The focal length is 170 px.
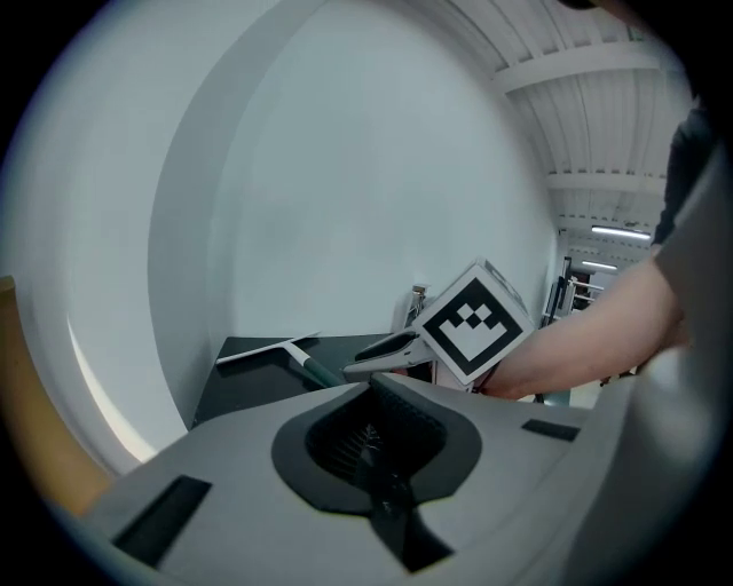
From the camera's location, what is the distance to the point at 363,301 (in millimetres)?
459

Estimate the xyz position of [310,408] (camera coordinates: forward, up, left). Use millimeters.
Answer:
(70, -54, 27)

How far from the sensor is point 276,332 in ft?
1.210

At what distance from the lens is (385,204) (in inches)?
16.76

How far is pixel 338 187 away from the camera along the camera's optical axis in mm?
360

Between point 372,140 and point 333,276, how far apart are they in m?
0.375

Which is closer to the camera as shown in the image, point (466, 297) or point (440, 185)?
point (466, 297)

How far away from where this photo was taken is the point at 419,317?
0.127 metres

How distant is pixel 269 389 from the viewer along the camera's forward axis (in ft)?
0.740

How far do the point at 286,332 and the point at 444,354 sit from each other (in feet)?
1.193

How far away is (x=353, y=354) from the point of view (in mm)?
385

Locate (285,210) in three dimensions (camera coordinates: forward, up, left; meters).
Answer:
(0.322, 0.174, 0.173)

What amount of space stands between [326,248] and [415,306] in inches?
11.26

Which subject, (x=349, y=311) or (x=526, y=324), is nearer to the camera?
(x=526, y=324)

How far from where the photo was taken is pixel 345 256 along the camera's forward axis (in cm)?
40.9

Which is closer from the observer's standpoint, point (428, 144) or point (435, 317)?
point (435, 317)

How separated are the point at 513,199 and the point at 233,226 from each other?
139.5cm

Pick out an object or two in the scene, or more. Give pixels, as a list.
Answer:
- squeegee (314, 370)
